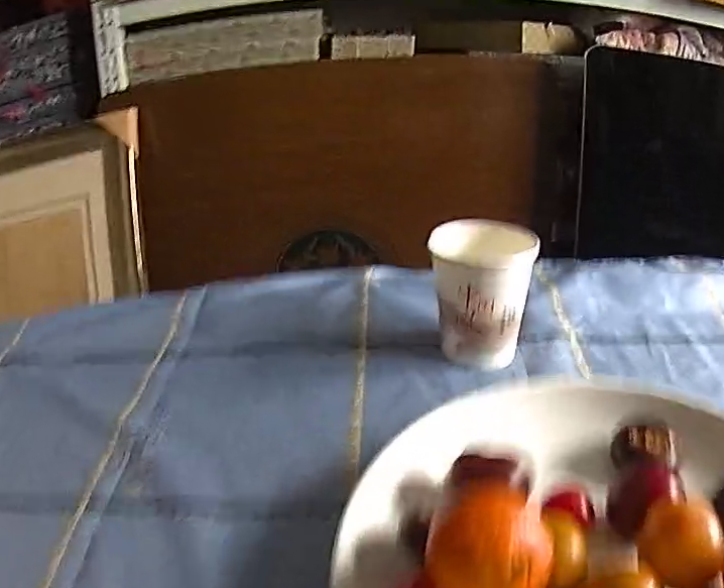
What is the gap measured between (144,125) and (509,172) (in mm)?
730

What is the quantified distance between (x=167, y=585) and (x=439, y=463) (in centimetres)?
14.7

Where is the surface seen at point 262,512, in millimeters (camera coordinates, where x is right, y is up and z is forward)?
(-53, -111, 304)

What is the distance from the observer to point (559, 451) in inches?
12.47

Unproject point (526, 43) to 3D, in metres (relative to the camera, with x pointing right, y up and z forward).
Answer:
(0.316, 0.527, 1.173)

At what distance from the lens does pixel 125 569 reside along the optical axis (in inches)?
10.71

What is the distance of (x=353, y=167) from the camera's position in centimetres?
121.2

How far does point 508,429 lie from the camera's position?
12.55 inches

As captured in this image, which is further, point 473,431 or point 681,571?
point 473,431

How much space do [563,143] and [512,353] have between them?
0.879 meters

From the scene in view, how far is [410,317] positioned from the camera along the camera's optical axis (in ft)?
1.586

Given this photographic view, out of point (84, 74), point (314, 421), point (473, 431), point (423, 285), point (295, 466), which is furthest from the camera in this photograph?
point (84, 74)

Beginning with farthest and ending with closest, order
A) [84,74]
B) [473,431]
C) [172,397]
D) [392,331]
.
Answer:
[84,74] → [392,331] → [172,397] → [473,431]

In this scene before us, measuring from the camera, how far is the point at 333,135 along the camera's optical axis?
3.908ft

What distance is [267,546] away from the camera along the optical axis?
0.283 metres

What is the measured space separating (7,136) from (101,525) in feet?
4.122

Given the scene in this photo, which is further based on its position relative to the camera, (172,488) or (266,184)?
(266,184)

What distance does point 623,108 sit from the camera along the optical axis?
1.075 m

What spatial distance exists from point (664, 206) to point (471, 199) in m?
0.387

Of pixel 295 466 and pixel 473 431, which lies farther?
pixel 295 466

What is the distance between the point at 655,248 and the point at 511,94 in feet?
1.383

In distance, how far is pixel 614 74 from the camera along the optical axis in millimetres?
1054

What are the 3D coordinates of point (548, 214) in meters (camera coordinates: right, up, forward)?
(0.374, 0.174, 1.233)
